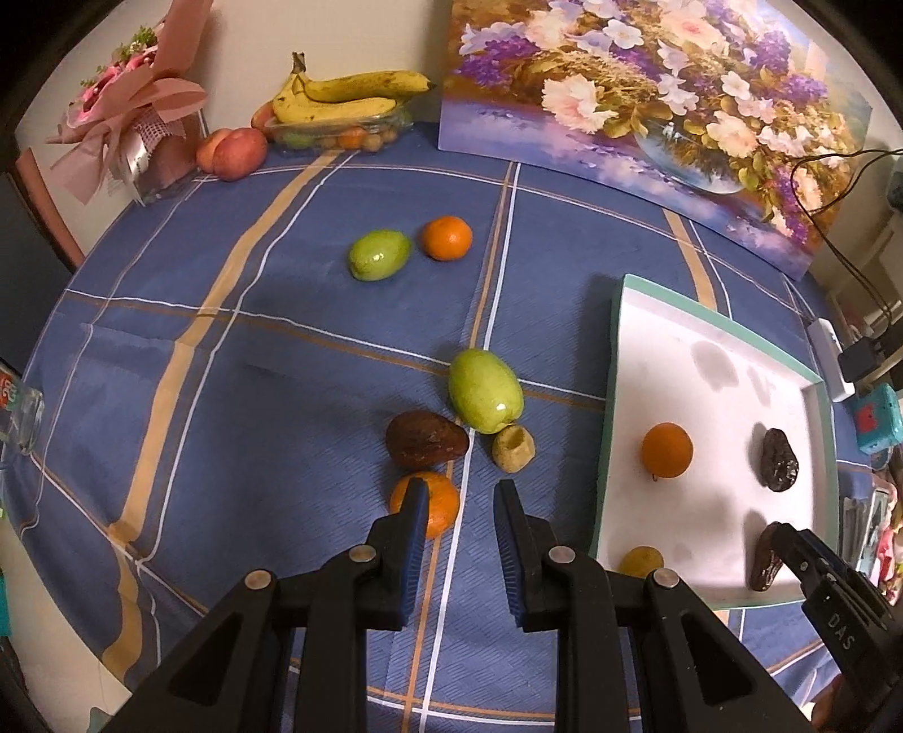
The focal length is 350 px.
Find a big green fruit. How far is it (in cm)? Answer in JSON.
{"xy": [487, 395], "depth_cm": 18.4}
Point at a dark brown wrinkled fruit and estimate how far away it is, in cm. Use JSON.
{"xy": [421, 438], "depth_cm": 17.8}
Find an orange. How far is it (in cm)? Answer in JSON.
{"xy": [446, 238], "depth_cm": 24.2}
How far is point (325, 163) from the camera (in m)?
0.32
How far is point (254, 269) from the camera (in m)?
0.25
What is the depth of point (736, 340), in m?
0.24
